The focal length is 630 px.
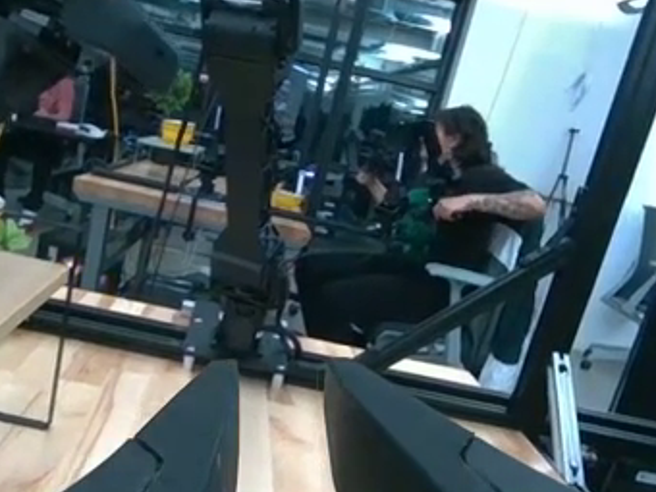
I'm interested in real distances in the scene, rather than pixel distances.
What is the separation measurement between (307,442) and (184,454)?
0.59 m

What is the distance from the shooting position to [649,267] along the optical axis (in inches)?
159.49

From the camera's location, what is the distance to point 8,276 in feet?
1.41

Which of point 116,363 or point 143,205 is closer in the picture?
point 116,363

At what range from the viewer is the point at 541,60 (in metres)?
4.41

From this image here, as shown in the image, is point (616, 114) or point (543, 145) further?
point (543, 145)

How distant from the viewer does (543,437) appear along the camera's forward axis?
79.9 centimetres

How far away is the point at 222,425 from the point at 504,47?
4.63 meters

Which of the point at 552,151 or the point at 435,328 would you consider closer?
the point at 435,328

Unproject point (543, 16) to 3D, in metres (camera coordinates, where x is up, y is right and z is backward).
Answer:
(1.472, 1.356, -4.366)

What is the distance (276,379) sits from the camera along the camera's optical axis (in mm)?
742

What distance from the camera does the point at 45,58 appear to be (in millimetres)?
338

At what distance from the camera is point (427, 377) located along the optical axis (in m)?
0.86

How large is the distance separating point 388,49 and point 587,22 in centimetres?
127.3

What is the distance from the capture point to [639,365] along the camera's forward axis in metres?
3.08

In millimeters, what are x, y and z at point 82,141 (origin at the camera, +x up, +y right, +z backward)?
(611, -1436, -3510)

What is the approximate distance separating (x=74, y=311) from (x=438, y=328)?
0.46m
